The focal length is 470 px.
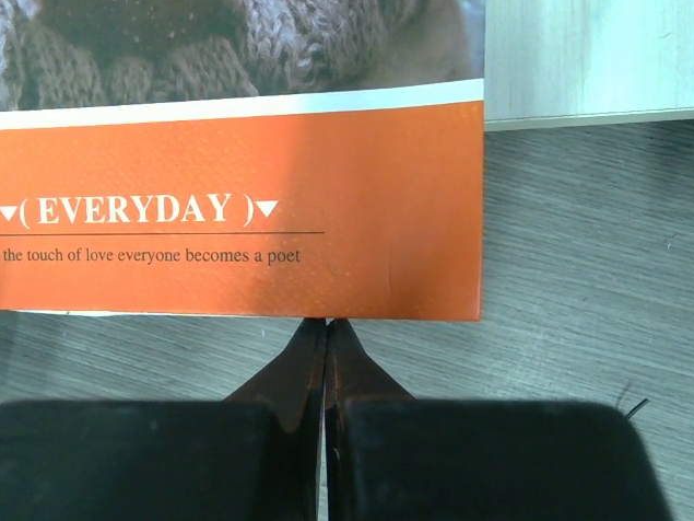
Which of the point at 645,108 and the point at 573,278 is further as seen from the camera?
the point at 573,278

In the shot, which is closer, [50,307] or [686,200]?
[50,307]

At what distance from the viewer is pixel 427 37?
10.5cm

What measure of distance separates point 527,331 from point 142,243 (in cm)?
16.1

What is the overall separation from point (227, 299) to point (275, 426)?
0.274ft

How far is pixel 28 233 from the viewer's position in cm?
12.6

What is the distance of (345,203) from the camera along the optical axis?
11.2cm

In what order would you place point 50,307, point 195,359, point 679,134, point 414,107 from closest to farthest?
1. point 414,107
2. point 50,307
3. point 679,134
4. point 195,359

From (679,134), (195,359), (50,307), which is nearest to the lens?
(50,307)

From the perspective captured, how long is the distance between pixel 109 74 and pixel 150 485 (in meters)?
0.12

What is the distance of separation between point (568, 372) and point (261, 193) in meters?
0.16

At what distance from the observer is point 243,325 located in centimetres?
22.1

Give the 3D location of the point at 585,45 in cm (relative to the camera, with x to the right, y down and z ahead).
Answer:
(6.7, -6.1, 13.5)

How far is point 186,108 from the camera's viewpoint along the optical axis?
0.12m

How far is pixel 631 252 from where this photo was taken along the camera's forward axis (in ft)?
0.65

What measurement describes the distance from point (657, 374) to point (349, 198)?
0.17m

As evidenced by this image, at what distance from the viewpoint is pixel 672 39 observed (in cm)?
13.3

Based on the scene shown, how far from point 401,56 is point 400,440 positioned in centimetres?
9.5

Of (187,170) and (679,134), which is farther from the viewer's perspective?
(679,134)

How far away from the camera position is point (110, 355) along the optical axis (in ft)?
0.76

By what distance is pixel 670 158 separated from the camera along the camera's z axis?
0.19m

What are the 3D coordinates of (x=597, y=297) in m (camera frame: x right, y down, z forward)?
(0.106, 0.016, 0.202)

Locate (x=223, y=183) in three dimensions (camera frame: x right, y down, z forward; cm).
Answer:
(-3.1, -1.9, 11.7)
